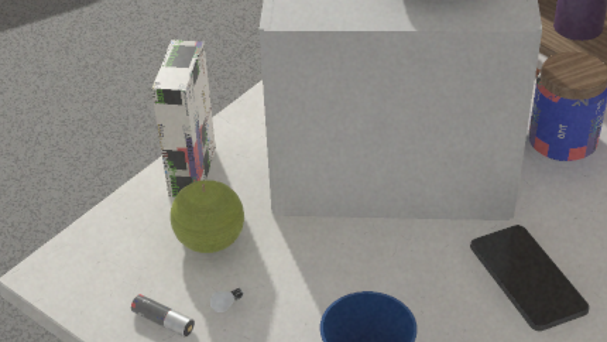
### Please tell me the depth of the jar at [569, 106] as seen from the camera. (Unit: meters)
1.26 m.

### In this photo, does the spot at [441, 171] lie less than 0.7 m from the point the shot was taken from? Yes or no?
No.

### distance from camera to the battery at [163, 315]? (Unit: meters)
1.13 m.

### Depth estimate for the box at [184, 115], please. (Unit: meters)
1.21 m.

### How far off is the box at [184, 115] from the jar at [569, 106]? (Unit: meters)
0.44 m.

